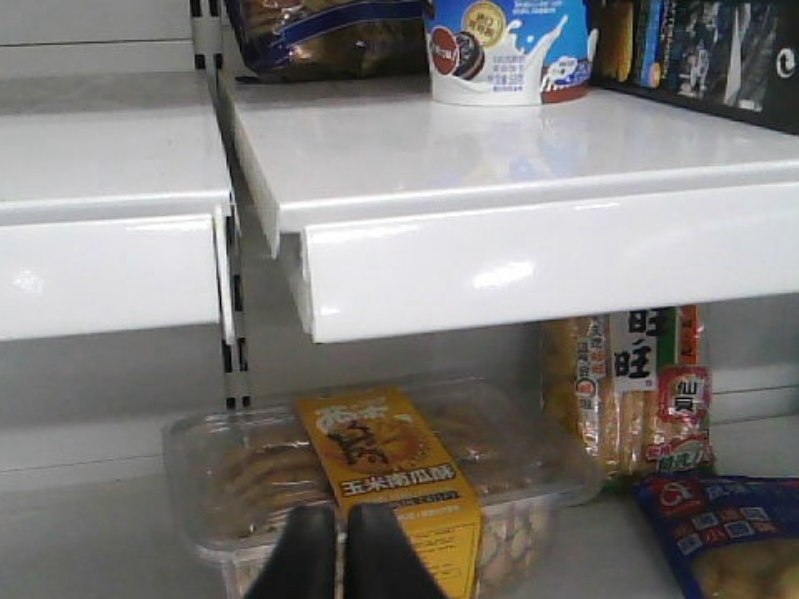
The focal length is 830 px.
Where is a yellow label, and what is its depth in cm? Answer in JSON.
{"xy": [378, 448], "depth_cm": 48.4}
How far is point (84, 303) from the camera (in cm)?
21.0
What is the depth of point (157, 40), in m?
0.520
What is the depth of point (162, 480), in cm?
63.1
